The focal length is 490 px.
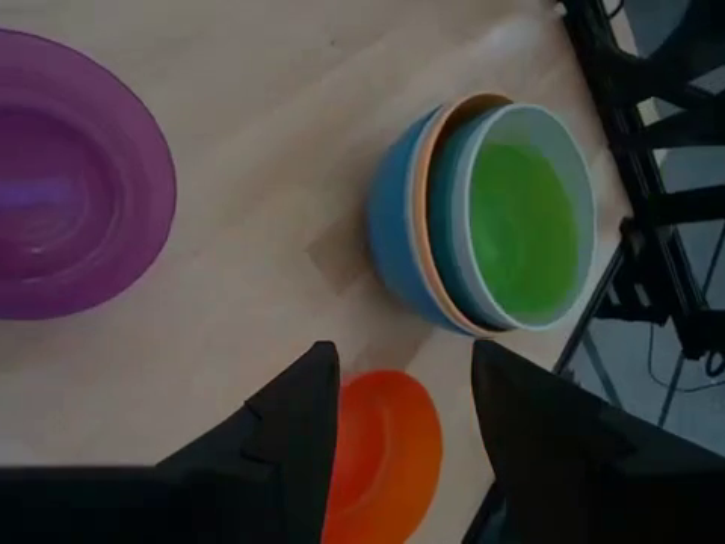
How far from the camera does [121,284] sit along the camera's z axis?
0.24 m

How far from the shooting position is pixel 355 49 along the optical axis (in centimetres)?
37.4

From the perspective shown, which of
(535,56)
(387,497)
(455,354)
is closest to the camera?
(387,497)

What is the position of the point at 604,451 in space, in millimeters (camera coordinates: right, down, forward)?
(30, 22, 60)

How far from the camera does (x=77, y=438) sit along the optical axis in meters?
0.24

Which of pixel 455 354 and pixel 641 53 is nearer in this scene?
pixel 455 354

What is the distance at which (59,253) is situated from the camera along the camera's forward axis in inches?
9.45

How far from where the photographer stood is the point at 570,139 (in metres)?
0.35

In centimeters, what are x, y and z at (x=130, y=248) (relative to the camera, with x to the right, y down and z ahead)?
(-11.7, -1.2, 24.7)

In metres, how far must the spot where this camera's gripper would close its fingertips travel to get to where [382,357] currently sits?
0.27

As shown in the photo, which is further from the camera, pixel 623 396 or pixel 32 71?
pixel 623 396

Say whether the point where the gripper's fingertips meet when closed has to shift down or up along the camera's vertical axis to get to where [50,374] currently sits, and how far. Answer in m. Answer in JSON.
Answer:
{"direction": "down", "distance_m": 0.030}

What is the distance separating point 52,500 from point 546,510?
6.6 centimetres

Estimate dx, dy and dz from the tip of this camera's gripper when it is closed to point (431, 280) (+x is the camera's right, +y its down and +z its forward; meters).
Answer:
(0.032, -0.015, 0.193)

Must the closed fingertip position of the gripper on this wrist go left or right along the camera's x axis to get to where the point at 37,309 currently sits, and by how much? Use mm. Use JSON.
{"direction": "left", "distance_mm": 158}

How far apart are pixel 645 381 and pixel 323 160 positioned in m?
2.68

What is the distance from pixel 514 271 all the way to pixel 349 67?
0.661 ft

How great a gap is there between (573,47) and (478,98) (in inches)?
14.37

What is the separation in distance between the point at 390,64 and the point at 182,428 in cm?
31.1

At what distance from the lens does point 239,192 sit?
0.31m

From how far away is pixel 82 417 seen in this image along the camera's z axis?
0.25m

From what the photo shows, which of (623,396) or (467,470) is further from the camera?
(623,396)

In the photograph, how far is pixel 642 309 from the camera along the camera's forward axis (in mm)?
776

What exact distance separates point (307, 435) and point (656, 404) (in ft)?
9.93

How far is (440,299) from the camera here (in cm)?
30.8

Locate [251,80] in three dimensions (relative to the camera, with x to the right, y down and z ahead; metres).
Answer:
(-0.072, -0.123, 0.316)

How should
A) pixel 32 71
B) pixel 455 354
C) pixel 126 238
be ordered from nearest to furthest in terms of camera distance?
pixel 32 71 < pixel 126 238 < pixel 455 354
